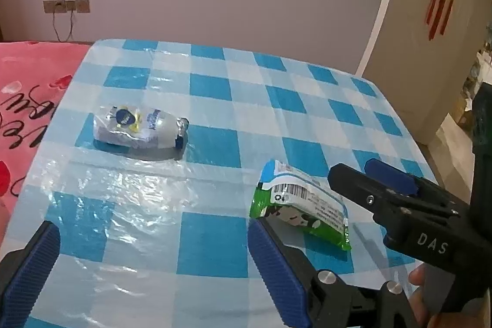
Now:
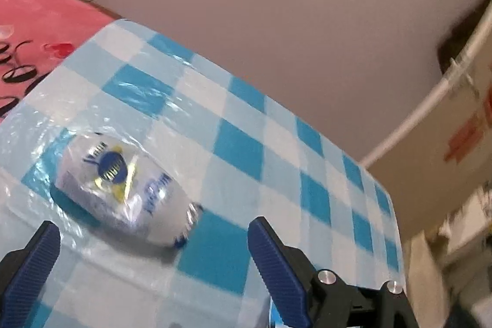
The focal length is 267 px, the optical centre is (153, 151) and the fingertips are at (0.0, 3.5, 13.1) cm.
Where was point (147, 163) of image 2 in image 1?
[145, 109]
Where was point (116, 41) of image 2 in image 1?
[101, 55]
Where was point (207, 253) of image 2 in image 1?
[205, 147]
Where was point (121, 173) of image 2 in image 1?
[131, 119]
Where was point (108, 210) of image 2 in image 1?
[129, 137]
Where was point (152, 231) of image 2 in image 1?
[159, 139]
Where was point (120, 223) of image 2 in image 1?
[138, 141]
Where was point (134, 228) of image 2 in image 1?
[147, 140]
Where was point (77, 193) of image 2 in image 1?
[109, 136]
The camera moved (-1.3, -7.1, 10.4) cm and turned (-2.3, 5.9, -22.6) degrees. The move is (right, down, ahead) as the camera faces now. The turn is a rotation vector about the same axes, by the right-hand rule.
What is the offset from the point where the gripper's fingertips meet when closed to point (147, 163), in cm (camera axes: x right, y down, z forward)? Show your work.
Same point in image 1: (145, 109)
Lens distortion: small
Without the rotation = (145, 109) rotated by (2.3, -5.9, 22.6) degrees = (137, 93)
Disparity in y = 93 - 163 = -70 px
Pixels from centre = 93 - 151 = -58 px
Depth = (focal length · move down - pixels from centre · move ahead) / disparity = (267 · (-7.1) - (-58) · 10.4) / (-70) = (-1895.7 - (-603.2)) / (-70) = -1292.5 / (-70) = 18.5 cm
Right of the camera = (x - centre x) · depth / focal length = (147 - 153) · 18.5 / 267 = -0.4 cm
Down from the camera = (y - centre y) · depth / focal length = (163 - 151) · 18.5 / 267 = 0.8 cm
From the fingertips = (right, down, depth) - fingertips = (-0.4, 0.8, 18.5) - (0.0, 3.5, 13.1) = (-0.4, -2.7, 5.4) cm
Would the fingertips close on that exact spot? no
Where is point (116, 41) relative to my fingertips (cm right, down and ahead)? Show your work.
Same point in image 1: (101, 55)
Lens distortion: small
Without the rotation = (101, 55) rotated by (2.3, -5.9, 22.6) degrees = (116, 22)
Disparity in y = 22 - 41 = -19 px
Pixels from centre = 22 - 151 = -129 px
Depth = (focal length · move down - pixels from centre · move ahead) / disparity = (267 · (-7.1) - (-129) · 10.4) / (-19) = (-1895.7 - (-1341.6)) / (-19) = -554.1 / (-19) = 29.2 cm
Right of the camera ≈ -4.3 cm
Down from the camera ≈ -12.9 cm
From the fingertips = (right, down, depth) - fingertips = (-4.3, -12.9, 29.2) - (0.0, 3.5, 13.1) = (-4.3, -16.4, 16.1) cm
Would the fingertips close on that exact spot? no
